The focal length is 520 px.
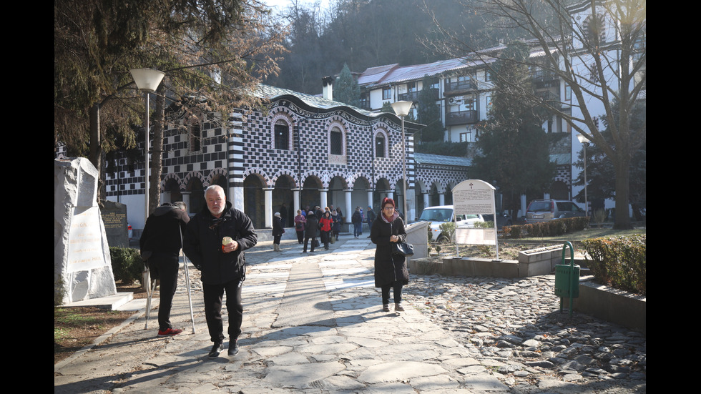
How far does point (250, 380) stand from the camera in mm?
4469

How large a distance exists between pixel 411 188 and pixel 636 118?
1392cm

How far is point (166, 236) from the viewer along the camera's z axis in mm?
6301

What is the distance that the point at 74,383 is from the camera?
177 inches

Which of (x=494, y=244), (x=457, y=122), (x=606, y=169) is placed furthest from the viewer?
(x=457, y=122)

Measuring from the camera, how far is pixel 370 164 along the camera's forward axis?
30.0 meters

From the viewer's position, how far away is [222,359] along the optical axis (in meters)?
5.13

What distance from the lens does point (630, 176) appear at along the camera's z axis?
29.9 metres

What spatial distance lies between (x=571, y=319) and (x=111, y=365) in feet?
17.1

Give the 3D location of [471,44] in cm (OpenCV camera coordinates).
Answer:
(472, -594, 2044)

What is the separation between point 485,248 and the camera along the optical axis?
40.6 ft

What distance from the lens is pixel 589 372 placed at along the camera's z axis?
15.1 feet

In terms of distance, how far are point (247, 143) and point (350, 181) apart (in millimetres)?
7104

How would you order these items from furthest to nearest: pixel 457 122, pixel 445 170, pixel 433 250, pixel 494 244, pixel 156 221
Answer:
pixel 457 122
pixel 445 170
pixel 433 250
pixel 494 244
pixel 156 221

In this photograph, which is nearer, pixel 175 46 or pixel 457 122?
pixel 175 46

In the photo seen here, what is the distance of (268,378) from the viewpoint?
4.49 m

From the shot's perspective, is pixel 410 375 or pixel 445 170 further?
pixel 445 170

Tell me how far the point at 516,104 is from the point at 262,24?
21.1 metres

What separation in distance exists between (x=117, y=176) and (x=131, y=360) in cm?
2592

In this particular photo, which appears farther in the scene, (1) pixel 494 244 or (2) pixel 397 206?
(2) pixel 397 206

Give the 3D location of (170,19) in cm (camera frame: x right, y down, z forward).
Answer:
(-240, -236, 699)

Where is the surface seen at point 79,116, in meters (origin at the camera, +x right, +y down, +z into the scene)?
(-6.20, -1.83, 12.02)

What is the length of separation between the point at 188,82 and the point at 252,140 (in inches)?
385
